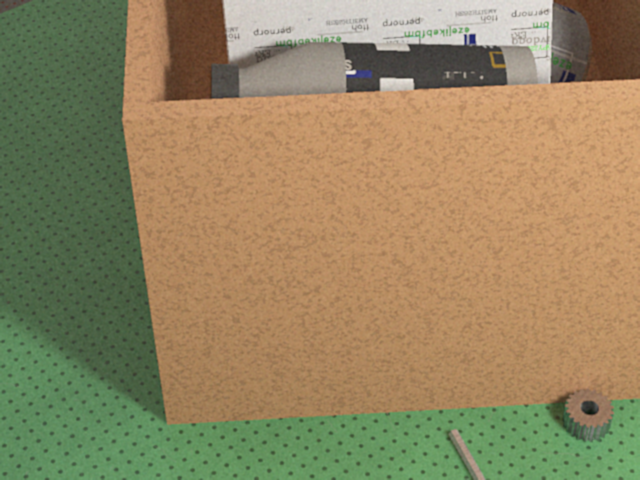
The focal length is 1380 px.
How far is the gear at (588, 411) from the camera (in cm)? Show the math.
True size ≈ 2.8 cm
Edge pixels: (582, 438), (594, 389)
Size in pixels = √((594 - 582)² + (438 - 389)²) = 50 px
Distance = focal length · true size / size in pixels = 1380 · 2.8 / 50 = 77.3 cm
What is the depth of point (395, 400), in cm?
74.2
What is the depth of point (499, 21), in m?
0.697
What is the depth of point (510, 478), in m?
0.720
